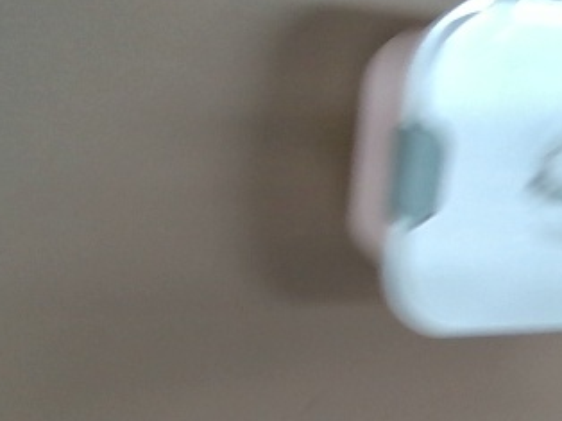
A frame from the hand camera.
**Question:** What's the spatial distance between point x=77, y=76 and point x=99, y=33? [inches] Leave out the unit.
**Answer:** 1.4

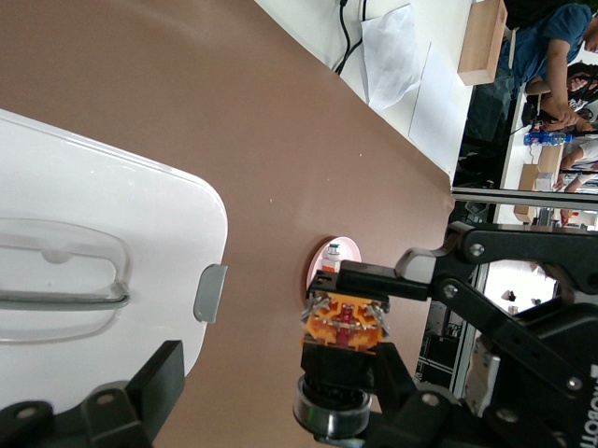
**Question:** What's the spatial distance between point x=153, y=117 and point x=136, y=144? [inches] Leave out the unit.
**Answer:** 1.7

